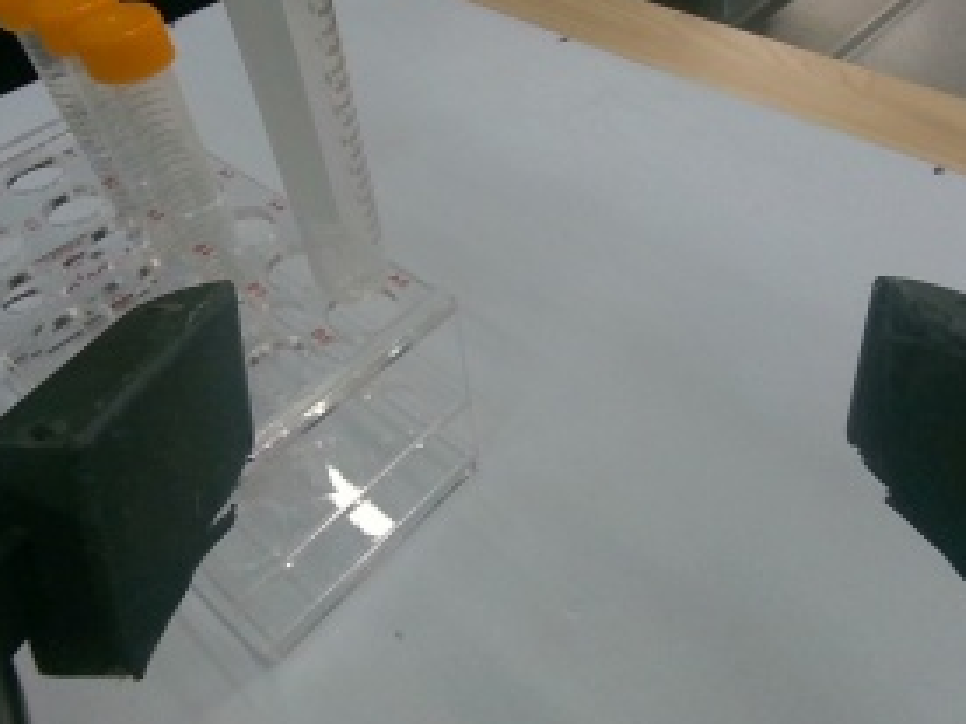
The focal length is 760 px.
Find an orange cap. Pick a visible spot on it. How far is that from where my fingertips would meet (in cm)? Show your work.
Where the fingertips would meet: pixel (556, 386), depth ~ 11.2 cm
Orange cap: pixel (124, 40), depth ~ 17.2 cm
Forward = object depth - fingertip depth = 17.2 - 11.2 = 6.0 cm
Right of the fingertips ~ -9.4 cm
Down from the fingertips ~ -7.5 cm
Straight-line distance = sqrt(forward**2 + right**2 + down**2) = sqrt(6.0**2 + (-9.4)**2 + (-7.5)**2) = 13.4 cm
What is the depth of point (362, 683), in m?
0.188
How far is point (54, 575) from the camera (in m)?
0.069
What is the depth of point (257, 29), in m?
0.115
